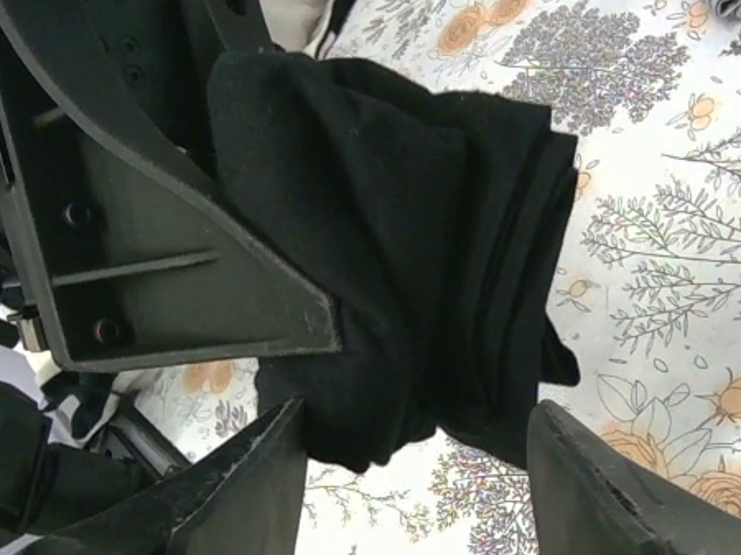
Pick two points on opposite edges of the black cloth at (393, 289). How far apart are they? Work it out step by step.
Physical span ≈ 8.3 cm
Edges: (391, 70), (396, 449)
Span in pixels = √((396 - 391)² + (449 - 70)²) = 379 px
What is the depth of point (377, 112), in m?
0.14
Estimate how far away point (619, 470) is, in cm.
10.4
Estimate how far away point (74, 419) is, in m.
0.59
